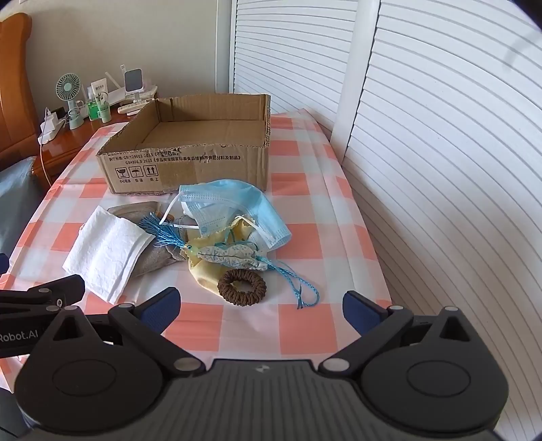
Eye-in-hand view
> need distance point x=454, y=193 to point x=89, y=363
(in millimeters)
411
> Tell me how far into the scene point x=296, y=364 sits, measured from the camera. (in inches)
2.4
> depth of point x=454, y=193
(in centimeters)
28.6
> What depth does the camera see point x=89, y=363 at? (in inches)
2.0
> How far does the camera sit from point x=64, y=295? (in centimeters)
11.8
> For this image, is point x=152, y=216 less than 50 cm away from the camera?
Yes.
